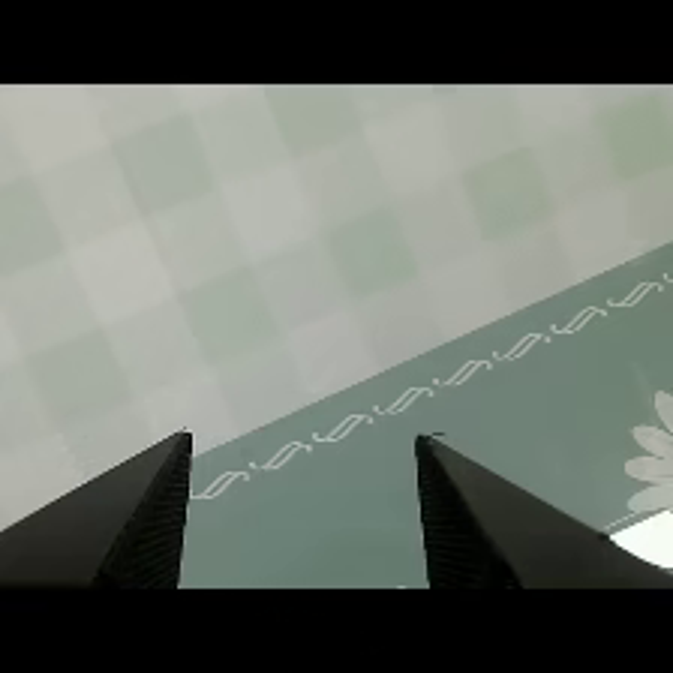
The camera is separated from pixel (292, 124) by 0.355m.
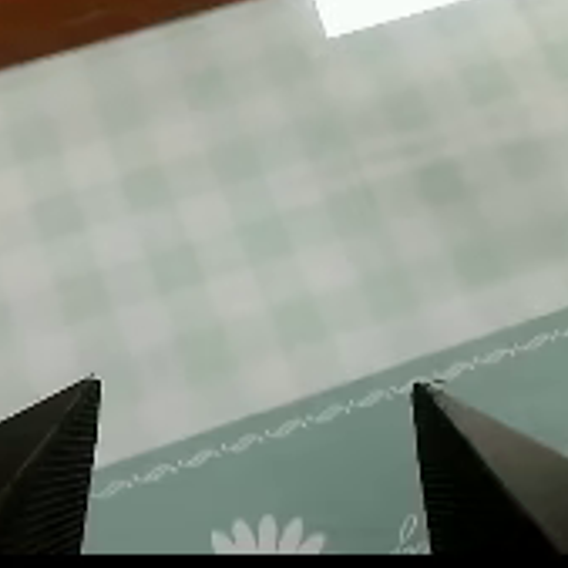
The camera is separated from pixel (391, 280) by 0.658m.
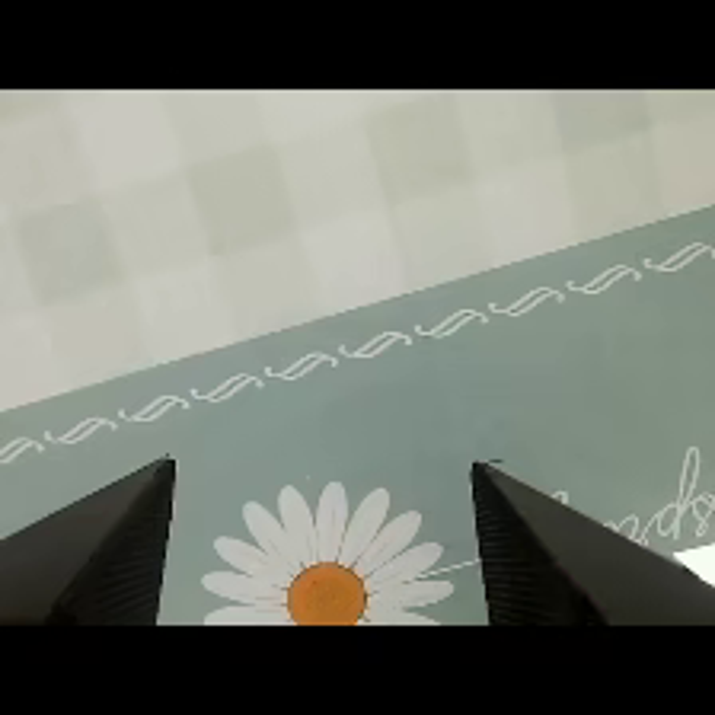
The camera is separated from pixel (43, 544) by 0.087m.
